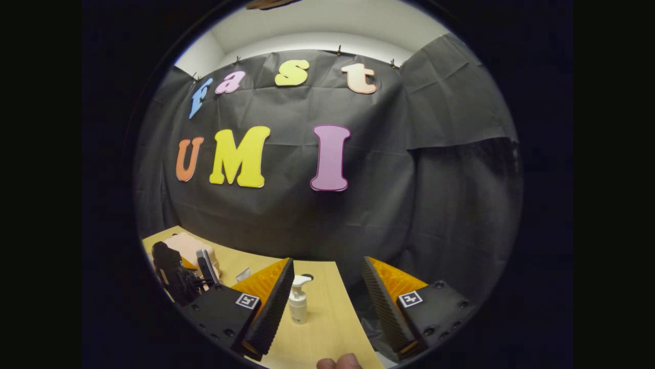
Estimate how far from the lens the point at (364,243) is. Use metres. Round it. The point at (364,243) appears at a camera distance of 0.78 metres.
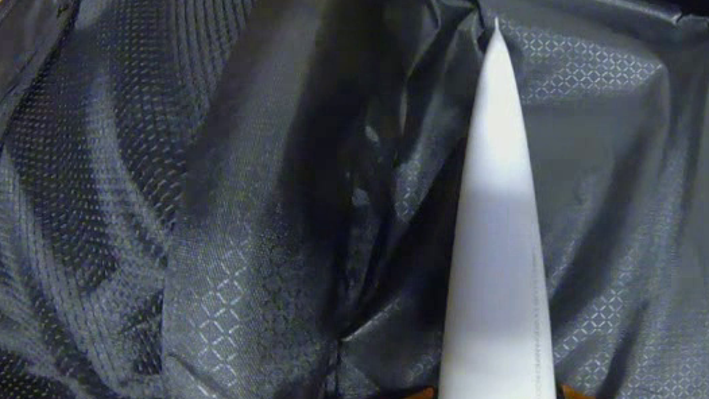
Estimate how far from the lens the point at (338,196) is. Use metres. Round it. The point at (338,196) appears at a camera distance of 0.13 metres.
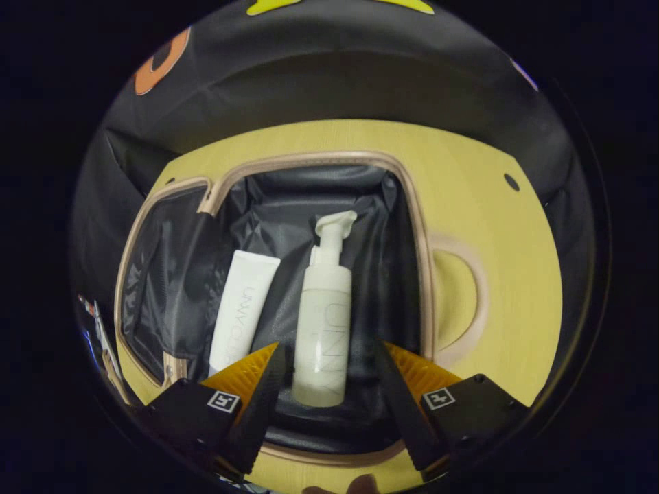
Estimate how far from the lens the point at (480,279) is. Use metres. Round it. The point at (480,279) appears at a camera distance of 0.25 metres.
